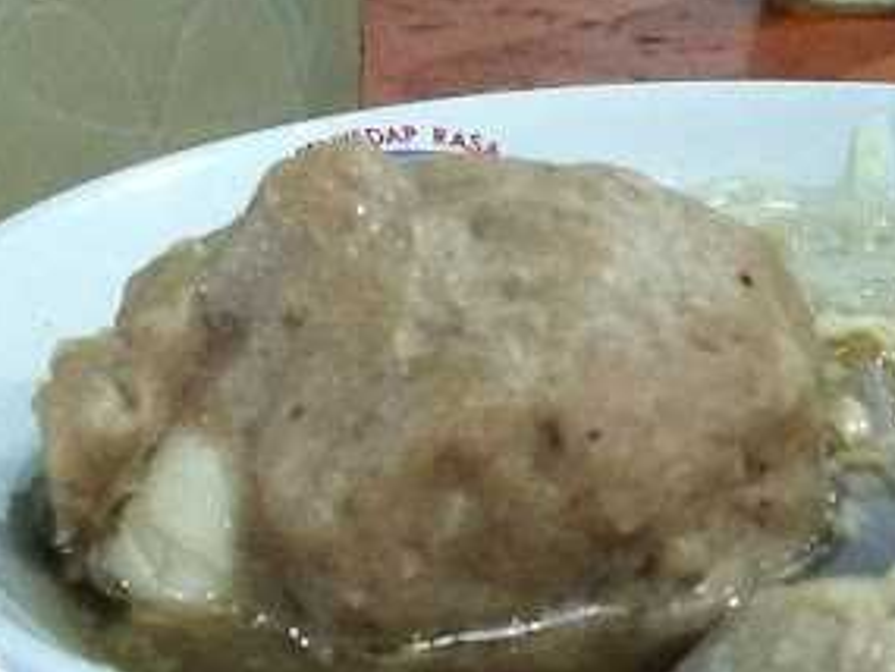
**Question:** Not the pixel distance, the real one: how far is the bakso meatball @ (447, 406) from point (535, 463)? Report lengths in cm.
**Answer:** 1.2 centimetres

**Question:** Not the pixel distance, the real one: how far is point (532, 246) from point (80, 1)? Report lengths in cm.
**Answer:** 14.5 centimetres

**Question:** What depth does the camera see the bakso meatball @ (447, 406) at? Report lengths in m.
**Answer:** 0.400 metres

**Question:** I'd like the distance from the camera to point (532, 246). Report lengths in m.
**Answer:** 0.412 metres

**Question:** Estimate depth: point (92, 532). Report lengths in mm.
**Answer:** 417 millimetres

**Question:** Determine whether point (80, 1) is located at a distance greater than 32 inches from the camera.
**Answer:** no

